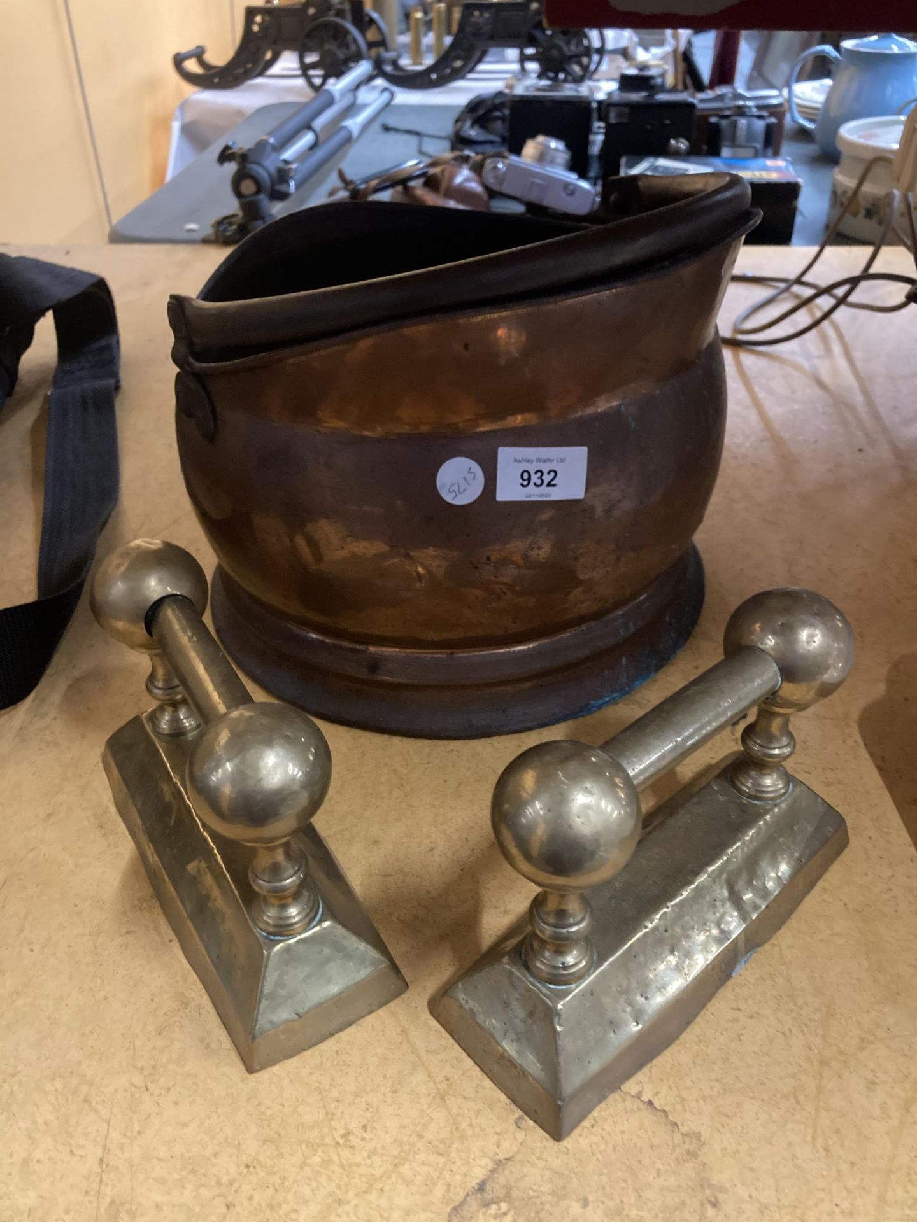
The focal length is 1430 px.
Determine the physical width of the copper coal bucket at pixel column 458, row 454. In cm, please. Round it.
It's about 32 cm across.
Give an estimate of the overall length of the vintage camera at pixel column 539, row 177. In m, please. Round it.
Roughly 0.12 m at its longest.
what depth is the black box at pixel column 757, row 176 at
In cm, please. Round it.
I'd say 156 cm.
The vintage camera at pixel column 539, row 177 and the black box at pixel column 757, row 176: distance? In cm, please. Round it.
Just about 34 cm.
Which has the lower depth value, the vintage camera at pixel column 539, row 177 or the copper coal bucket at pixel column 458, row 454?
The copper coal bucket.
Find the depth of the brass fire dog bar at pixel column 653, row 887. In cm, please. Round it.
Somewhere near 75 cm.
